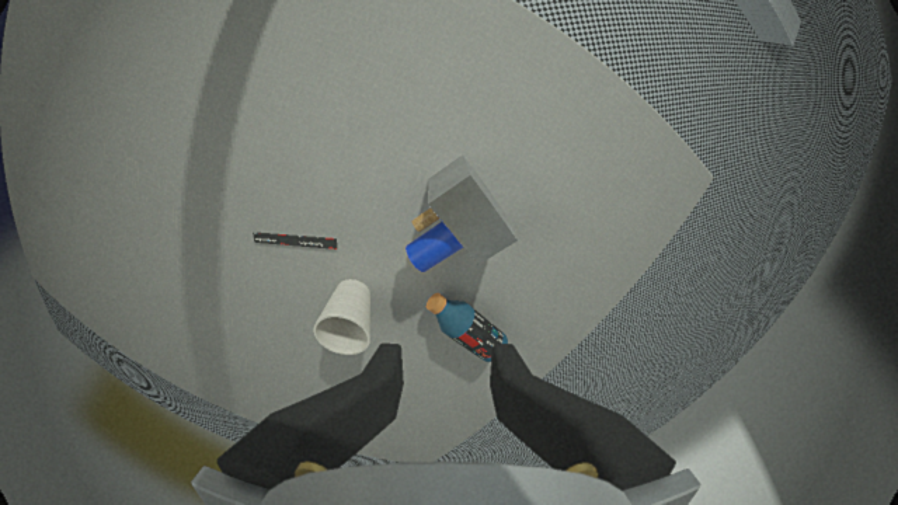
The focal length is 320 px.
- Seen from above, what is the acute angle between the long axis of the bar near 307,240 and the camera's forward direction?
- 78°.
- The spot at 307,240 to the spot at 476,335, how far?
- 29.2 cm.
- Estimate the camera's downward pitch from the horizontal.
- 57°.
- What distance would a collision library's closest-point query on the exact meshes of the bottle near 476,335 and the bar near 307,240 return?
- 15.8 cm.
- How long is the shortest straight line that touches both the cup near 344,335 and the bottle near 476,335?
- 8.5 cm.
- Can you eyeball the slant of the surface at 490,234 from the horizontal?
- 0°.
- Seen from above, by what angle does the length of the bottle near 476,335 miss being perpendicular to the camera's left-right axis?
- 38°.
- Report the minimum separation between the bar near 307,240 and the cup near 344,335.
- 5.7 cm.
